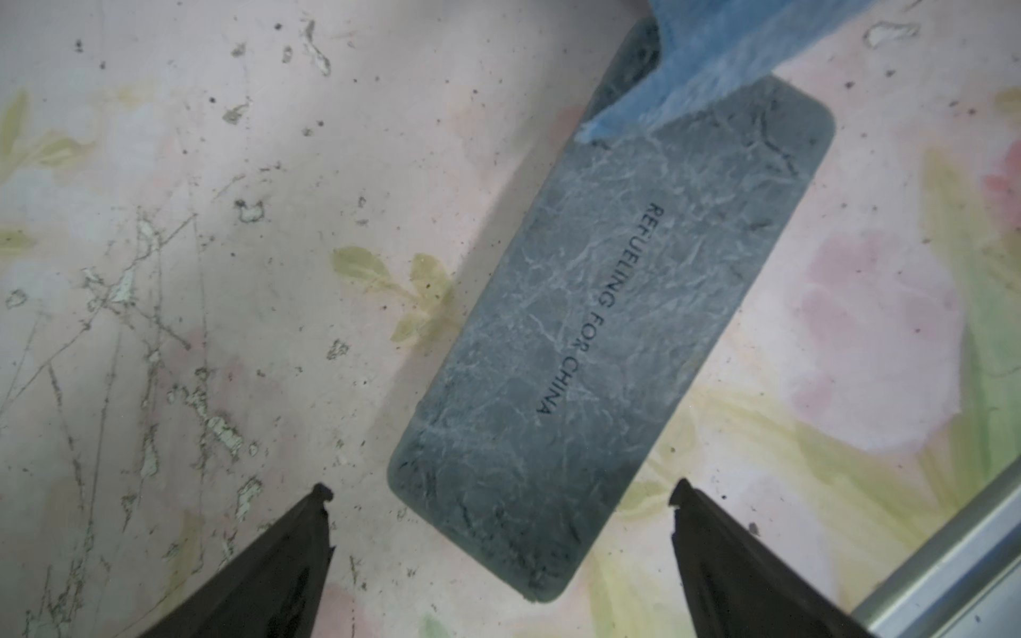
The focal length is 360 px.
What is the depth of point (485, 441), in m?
0.11
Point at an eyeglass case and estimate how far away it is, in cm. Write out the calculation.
Position in the image: (607, 332)
Opposite edges: (505, 251), (701, 367)
Span in pixels = sqrt((701 - 505)**2 + (367 - 251)**2) = 228 px
Real span ~ 6.5 cm
Distance = focal length * real span / span in pixels = 360 * 6.5 / 228 = 10.3 cm
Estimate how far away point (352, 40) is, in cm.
14.4
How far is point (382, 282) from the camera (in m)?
0.14
